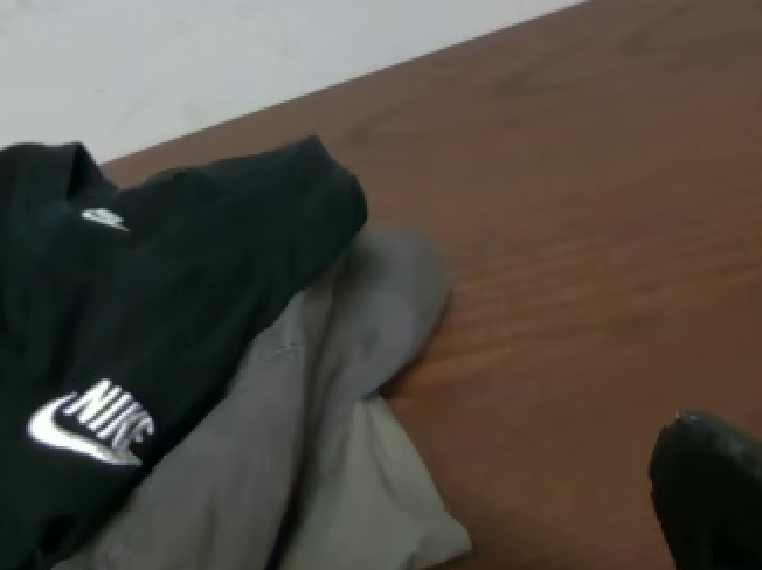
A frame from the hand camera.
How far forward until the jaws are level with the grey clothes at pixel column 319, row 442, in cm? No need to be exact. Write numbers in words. Fourteen centimetres
